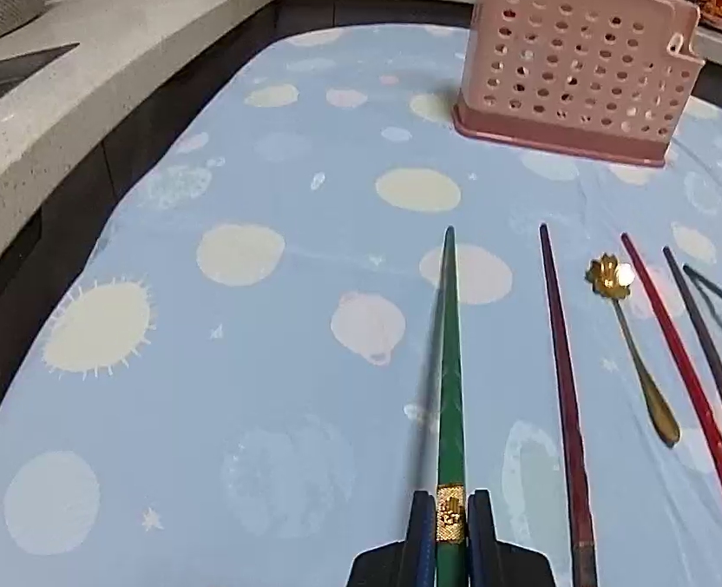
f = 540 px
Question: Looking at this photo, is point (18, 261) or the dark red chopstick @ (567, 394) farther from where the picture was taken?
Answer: point (18, 261)

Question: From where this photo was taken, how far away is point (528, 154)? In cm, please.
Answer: about 38.1 centimeters

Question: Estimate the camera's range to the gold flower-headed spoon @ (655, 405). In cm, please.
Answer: about 21.2 centimeters

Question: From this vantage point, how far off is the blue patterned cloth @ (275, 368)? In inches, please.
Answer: about 9.0 inches

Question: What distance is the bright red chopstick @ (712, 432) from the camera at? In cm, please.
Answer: about 20.0 centimeters

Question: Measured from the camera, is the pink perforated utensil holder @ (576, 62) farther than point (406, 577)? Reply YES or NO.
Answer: YES

